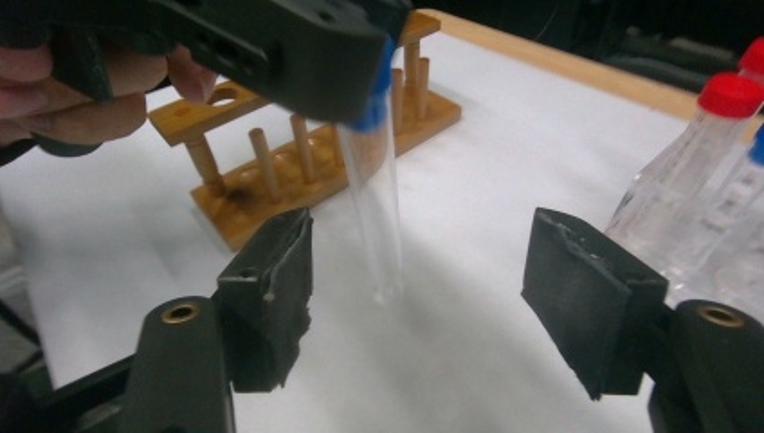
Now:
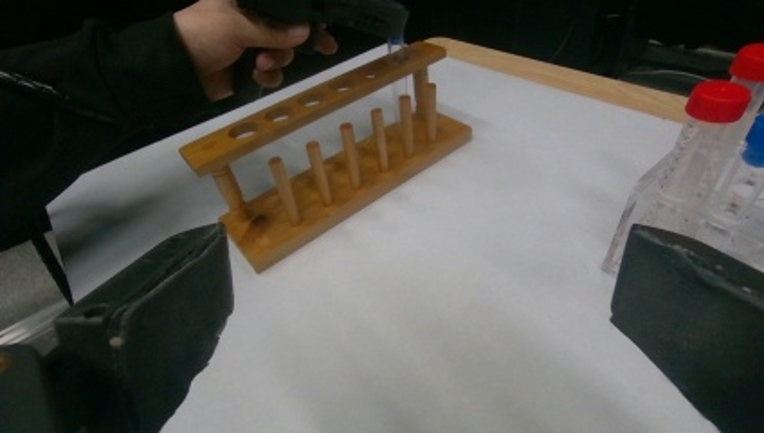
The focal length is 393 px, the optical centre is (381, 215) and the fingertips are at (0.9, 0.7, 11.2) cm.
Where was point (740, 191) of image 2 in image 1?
[739, 189]
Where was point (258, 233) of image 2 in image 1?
[234, 210]
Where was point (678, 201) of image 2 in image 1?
[675, 196]
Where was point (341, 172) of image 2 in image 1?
[325, 147]
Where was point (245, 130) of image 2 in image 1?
[222, 97]
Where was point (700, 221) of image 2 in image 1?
[695, 217]
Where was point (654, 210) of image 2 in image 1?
[650, 203]
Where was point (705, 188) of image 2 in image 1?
[702, 184]
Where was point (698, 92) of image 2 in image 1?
[712, 86]
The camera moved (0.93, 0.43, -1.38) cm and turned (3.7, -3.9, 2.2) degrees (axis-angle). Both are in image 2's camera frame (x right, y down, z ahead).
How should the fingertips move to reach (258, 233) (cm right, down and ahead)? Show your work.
Match in image 1: (234, 210)
Lens distortion: small
With the camera's turn undone = (234, 210) rotated by (-3.7, 3.9, -2.2) degrees = (264, 240)
Disparity in y = 240 − 233 = 7 px, too small to triangulate
Depth by eye ≈ 30.5 cm
Right of the camera = (x − centre x) × depth / focal length = (258 − 381) × 30.5 / 393 = -9.5 cm
Down from the camera = (y − centre y) × depth / focal length = (233 − 215) × 30.5 / 393 = 1.4 cm
Offset = (right, down, depth) − fingertips = (-9.5, 1.4, 30.5) − (0.9, 0.7, 11.2) = (-10.4, 0.7, 19.3) cm
Is that point where the fingertips would close? no
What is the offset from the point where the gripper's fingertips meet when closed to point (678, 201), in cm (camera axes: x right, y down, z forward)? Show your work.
Match in image 1: (675, 196)
Lens distortion: small
With the camera's turn undone = (675, 196) rotated by (-3.7, 3.9, -2.2) degrees = (718, 209)
Disparity in x = 718 − 678 = 40 px
Pixels from centre = 718 − 381 = 337 px
Depth = (focal length × move right − pixels from centre × move ahead) / disparity = (393 × 0.93 − 337 × (-1.38)) / 40 = (365.49 − (-465.06)) / 40 = 830.55 / 40 = 20.8 cm
Right of the camera ≈ 15.9 cm
Down from the camera ≈ -0.8 cm
Offset = (right, down, depth) − fingertips = (15.9, -0.8, 20.8) − (0.9, 0.7, 11.2) = (15.0, -1.5, 9.6) cm
Is that point where the fingertips would close? no
